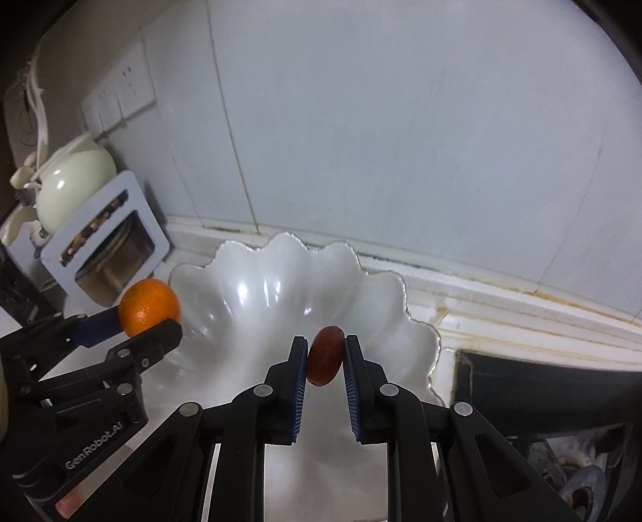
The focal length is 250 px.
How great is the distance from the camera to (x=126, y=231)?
282 millimetres

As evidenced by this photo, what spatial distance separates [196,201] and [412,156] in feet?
0.911

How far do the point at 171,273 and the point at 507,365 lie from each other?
37.2 cm

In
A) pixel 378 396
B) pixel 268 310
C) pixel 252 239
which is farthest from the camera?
pixel 252 239

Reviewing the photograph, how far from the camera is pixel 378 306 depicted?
0.219 m

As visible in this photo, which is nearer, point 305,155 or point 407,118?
point 407,118

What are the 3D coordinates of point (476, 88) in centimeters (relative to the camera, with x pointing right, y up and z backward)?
(10.4, 12.8, -10.8)

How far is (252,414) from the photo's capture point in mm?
61

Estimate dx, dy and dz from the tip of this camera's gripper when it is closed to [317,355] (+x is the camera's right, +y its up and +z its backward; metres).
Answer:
(-0.005, 0.000, 0.020)

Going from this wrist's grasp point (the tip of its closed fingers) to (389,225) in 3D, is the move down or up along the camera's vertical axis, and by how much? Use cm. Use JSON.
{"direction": "up", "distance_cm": 8.6}

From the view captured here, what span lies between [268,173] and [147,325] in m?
0.180

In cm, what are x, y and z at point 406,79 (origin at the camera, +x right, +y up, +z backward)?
(5.7, 13.7, -12.5)

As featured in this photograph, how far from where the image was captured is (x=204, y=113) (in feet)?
0.626

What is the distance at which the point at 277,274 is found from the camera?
258 millimetres

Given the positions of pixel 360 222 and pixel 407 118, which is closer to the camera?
pixel 407 118

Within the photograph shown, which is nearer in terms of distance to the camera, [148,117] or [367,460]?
[367,460]

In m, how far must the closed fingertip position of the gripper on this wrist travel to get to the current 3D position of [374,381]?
0.051

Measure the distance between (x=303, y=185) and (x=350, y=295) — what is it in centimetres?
11.6

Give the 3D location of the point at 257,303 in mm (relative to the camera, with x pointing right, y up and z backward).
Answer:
(-73, -29, -259)

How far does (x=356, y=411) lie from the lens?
0.070 meters

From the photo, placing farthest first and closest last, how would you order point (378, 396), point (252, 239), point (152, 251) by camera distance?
point (152, 251)
point (252, 239)
point (378, 396)

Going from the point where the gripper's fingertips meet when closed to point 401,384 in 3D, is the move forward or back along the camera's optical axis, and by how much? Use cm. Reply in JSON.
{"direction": "forward", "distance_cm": 5.1}

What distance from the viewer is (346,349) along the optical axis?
0.346ft

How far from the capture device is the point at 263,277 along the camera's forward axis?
25.9cm

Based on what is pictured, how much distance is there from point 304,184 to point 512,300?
0.252 m

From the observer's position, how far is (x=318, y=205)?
0.241 metres

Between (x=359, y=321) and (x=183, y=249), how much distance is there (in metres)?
0.317
